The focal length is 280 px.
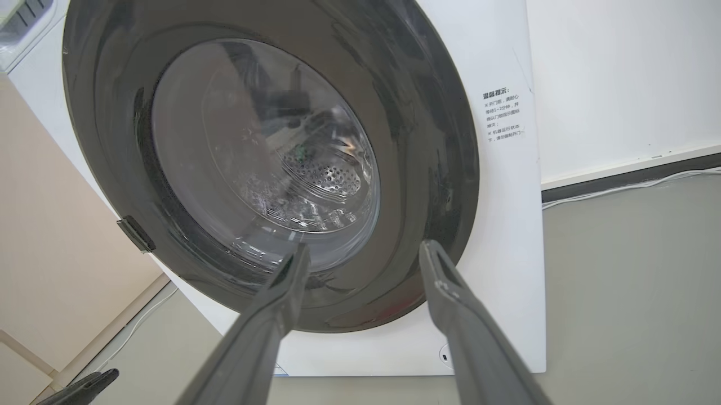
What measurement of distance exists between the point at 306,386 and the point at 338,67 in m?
0.604

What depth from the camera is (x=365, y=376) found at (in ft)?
1.738

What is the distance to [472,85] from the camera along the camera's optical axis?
219mm

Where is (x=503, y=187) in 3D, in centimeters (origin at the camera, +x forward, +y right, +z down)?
(26.1, 13.4, -1.4)

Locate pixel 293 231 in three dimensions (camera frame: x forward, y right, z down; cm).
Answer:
(39.2, -9.9, 4.2)

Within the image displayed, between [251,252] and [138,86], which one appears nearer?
[138,86]

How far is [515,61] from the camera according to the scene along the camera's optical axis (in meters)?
0.207

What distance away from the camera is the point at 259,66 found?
0.264 meters

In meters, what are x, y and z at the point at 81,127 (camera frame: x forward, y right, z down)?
(0.285, -0.310, -0.082)

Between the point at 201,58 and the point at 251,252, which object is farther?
the point at 251,252

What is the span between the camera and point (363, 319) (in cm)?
36.2

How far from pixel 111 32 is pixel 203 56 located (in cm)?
7.3

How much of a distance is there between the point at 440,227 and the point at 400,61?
15.6 cm

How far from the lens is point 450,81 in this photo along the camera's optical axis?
207 millimetres

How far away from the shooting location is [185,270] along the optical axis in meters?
0.395

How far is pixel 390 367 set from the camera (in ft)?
1.559

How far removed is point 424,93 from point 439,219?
119 mm

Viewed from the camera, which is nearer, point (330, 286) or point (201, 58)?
point (201, 58)

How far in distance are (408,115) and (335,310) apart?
0.267 metres

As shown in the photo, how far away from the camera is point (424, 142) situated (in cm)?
23.1

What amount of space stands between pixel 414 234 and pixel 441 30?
7.10 inches
